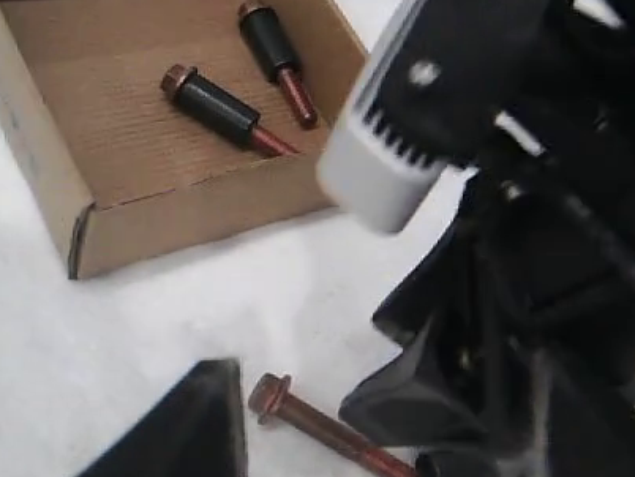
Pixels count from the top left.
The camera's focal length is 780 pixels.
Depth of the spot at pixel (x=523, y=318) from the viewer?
The depth is 19.3 centimetres.
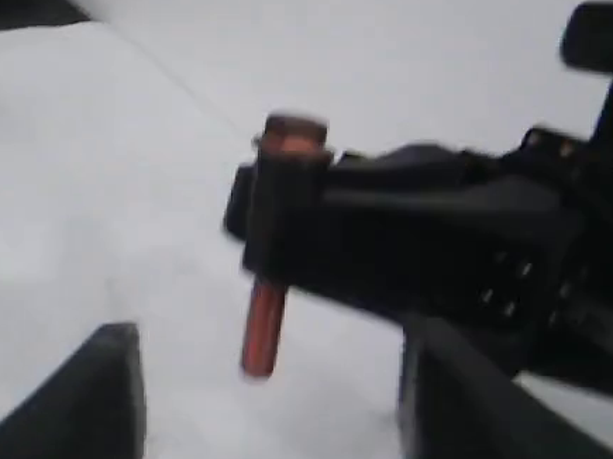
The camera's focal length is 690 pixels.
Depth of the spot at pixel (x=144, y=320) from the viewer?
The depth is 48.3 centimetres.
